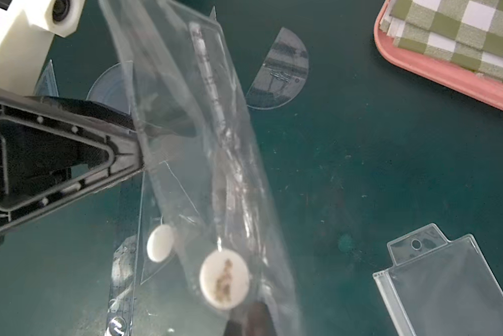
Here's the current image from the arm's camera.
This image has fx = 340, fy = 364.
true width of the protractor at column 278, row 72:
5 centimeters.
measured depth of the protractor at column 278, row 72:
36 centimeters.
